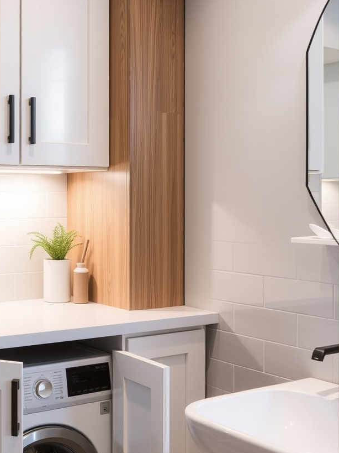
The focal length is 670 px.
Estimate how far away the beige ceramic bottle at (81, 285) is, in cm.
273.8
